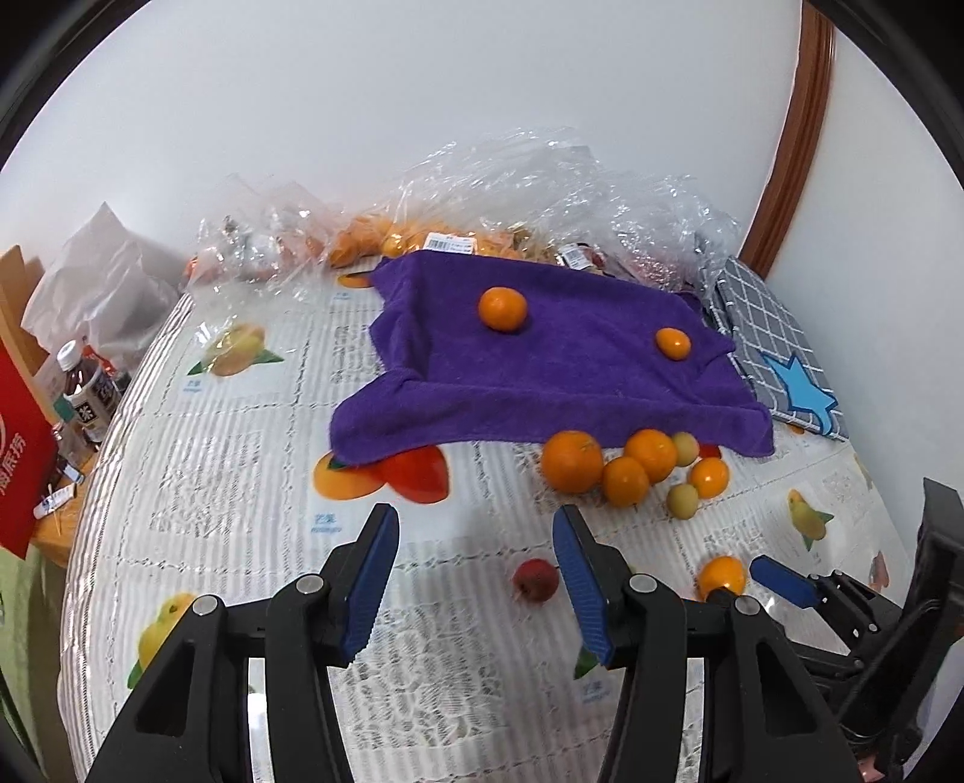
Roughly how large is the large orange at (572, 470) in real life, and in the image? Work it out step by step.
Physical size ~ 3.9 cm
Endpoints: (572, 430), (572, 493)
Size in pixels = 493 - 430 = 63 px
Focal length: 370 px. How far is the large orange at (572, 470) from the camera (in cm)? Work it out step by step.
Distance from the camera = focal length * physical size / size in pixels = 370 * 3.9 / 63 = 22.9 cm
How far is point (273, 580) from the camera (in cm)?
16.3
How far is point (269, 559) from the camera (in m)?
0.170
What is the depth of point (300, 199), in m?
0.309
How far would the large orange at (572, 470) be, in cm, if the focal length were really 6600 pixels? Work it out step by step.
Distance from the camera = focal length * physical size / size in pixels = 6600 * 3.9 / 63 = 408.6 cm
